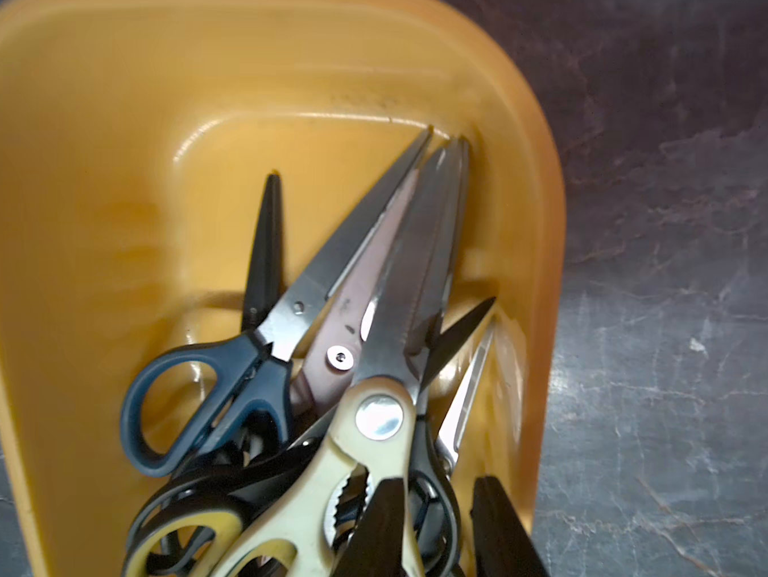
What would it take, sideways and vertically, for the arm to point at the scissors at pixel (248, 359)? -> left by 7.1 cm, up by 0.0 cm
How far into the scene is the scissors at pixel (248, 359), counting from the camera? -> 14.5 cm
